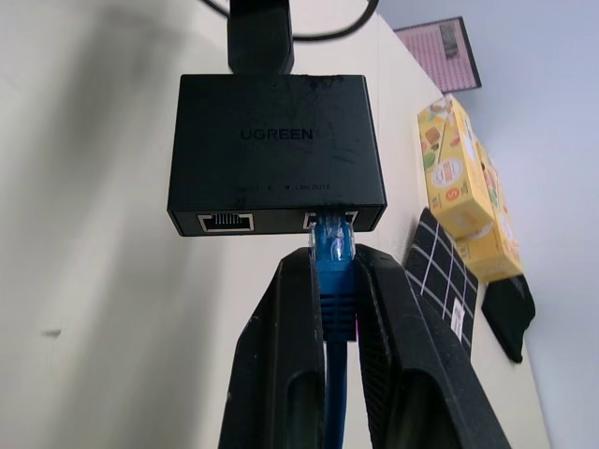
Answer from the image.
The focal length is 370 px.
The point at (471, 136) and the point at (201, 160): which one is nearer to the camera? The point at (201, 160).
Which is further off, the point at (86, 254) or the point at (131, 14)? The point at (131, 14).
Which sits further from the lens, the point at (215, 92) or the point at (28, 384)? The point at (28, 384).
